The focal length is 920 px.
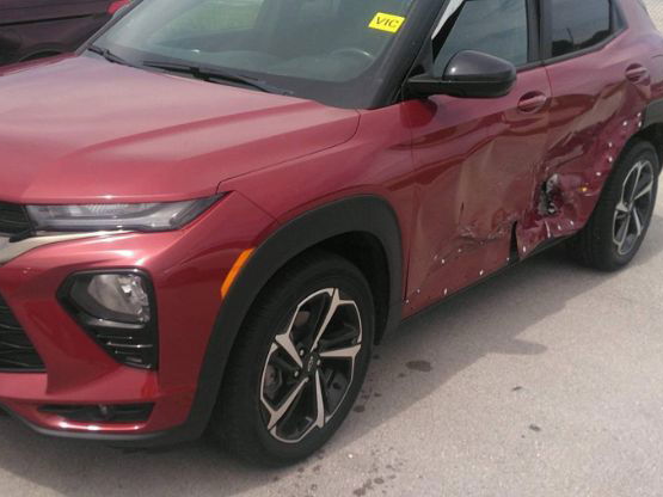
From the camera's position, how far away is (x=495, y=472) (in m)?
3.38

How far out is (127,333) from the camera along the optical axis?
260 centimetres

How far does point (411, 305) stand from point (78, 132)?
1508 mm

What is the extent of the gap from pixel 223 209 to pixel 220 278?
8.1 inches

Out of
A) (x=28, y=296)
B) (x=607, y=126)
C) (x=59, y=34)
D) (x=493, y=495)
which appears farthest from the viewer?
(x=59, y=34)

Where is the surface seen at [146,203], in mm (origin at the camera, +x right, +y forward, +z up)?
(-531, 2608, 128)

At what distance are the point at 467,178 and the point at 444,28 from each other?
1.98ft

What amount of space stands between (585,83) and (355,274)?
1.97 m

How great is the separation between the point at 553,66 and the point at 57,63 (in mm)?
2270

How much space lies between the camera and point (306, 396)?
323 centimetres

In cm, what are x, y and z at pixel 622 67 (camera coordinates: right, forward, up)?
(151, 497, 95)

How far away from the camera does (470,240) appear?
3.96 metres

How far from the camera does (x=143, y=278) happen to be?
2545mm

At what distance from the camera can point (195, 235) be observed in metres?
2.62

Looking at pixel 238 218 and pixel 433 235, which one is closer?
pixel 238 218

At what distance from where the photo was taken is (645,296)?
17.0 feet

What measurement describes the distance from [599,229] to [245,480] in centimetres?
284

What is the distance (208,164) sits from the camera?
9.07ft

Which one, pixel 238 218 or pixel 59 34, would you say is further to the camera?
pixel 59 34

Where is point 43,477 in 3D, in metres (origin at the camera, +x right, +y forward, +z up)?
(-0.97, 3.05, -0.77)

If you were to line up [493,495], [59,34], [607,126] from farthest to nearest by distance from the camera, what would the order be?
[59,34] → [607,126] → [493,495]

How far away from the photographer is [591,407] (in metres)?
3.92

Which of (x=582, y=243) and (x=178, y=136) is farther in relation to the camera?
(x=582, y=243)
